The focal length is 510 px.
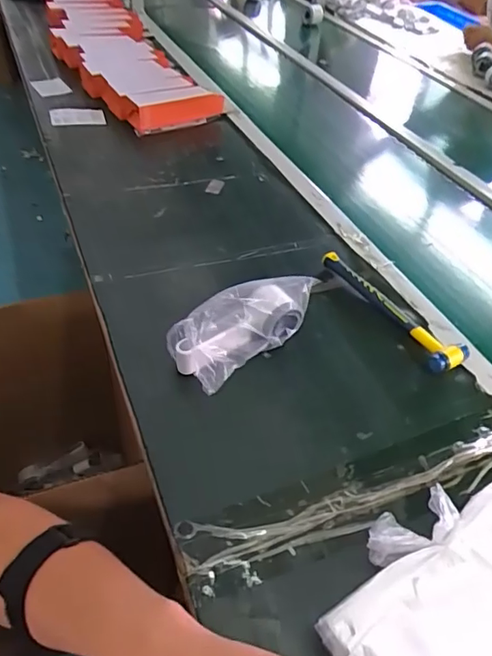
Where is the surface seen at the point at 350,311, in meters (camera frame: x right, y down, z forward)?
(0.146, -0.022, 0.708)

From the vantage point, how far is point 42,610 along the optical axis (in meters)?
0.342

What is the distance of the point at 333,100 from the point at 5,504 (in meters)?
1.324

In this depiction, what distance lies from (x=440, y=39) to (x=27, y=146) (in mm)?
1908

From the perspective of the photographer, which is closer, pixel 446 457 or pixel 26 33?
pixel 446 457

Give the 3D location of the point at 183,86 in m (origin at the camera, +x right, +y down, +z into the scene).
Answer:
(-0.140, -0.539, 1.124)

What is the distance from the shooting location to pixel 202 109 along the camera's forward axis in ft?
3.521

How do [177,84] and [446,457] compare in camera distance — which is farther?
[177,84]

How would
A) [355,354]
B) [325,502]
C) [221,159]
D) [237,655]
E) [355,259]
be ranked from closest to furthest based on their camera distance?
[237,655]
[325,502]
[355,354]
[355,259]
[221,159]

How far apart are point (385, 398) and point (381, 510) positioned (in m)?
0.151

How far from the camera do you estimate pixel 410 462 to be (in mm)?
536

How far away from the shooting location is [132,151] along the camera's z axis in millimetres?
1019

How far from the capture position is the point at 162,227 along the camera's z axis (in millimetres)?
818

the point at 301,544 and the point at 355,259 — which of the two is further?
the point at 355,259

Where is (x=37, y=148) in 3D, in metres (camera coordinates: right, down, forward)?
(-1.021, -0.879, 2.468)

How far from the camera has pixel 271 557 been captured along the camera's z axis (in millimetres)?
452

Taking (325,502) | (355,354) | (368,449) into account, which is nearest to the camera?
(325,502)

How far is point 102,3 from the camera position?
155.4cm

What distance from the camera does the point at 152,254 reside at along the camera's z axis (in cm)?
77.6

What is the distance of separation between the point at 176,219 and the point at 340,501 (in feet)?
1.702

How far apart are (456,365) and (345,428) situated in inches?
7.11

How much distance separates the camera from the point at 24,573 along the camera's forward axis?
356mm

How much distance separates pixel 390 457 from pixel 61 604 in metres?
0.347
